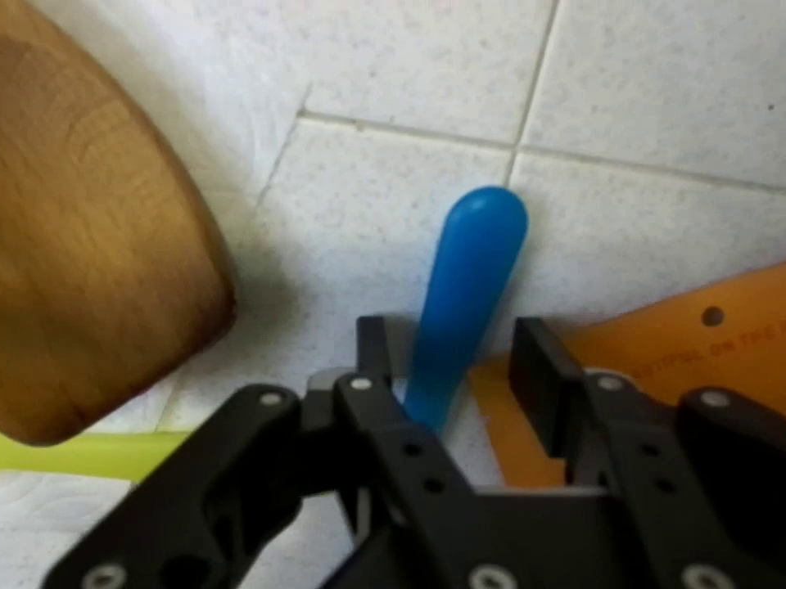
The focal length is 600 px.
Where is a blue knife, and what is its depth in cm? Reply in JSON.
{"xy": [469, 277], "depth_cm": 15.5}
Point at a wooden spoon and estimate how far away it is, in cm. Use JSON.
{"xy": [22, 238], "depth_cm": 13.0}
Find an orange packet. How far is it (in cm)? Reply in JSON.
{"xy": [726, 335], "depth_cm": 16.5}
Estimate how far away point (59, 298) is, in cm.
13.4
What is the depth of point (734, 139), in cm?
15.2
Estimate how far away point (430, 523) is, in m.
0.078
